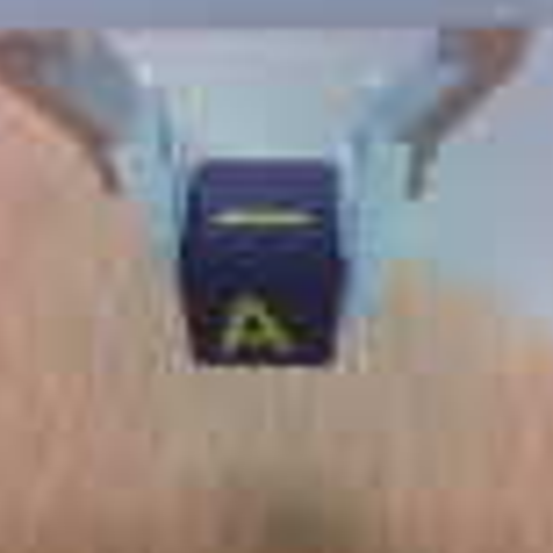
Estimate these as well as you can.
- What is the distance between the camera and the point at 32,477?
- 24.3cm
- Tell me the distance from the viewpoint to the point at 118,491.
- 24.4cm
- Hey, which is nearer the camera, the point at 441,348 or the point at 276,535?
- the point at 276,535
- If I'm looking through this camera, how far away is the point at 456,434?
- 28.4cm
- Please report the distance between the lens and the point at 25,254.
- 30.5cm
- How far does the camera sit from the point at 290,491?
- 25.6cm
- Tell me the distance between the point at 276,535 and the point at 25,254.
- 14.9cm
